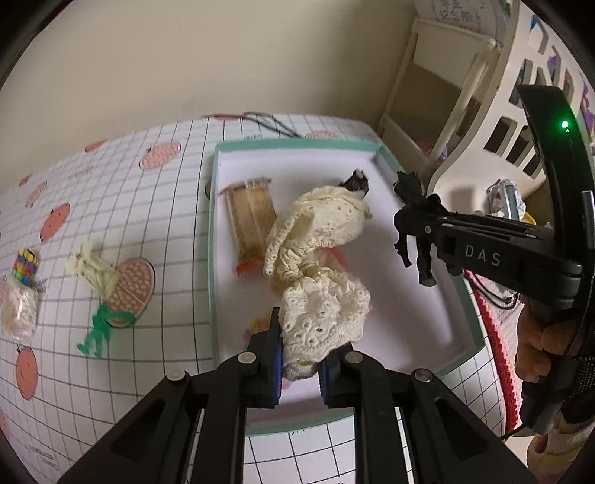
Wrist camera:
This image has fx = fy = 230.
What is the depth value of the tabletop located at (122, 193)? About 225 millimetres.
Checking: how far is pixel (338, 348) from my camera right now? About 88 millimetres.
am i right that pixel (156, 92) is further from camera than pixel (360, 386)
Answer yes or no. Yes.
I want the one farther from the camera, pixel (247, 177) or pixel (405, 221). Pixel (247, 177).
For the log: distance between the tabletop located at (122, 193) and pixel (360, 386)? About 320 millimetres.
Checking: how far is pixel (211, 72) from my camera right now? About 312 millimetres.
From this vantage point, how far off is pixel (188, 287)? About 180 millimetres.
